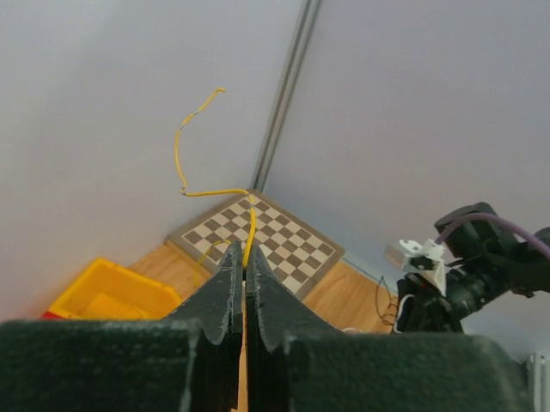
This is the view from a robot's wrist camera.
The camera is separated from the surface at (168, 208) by 716mm.
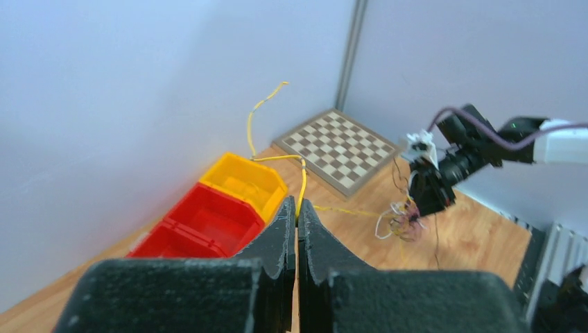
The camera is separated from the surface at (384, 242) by 718mm.
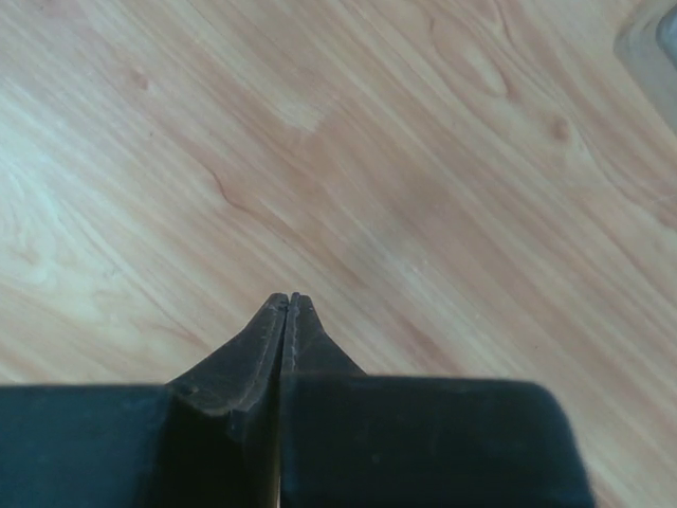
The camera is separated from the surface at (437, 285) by 219mm.
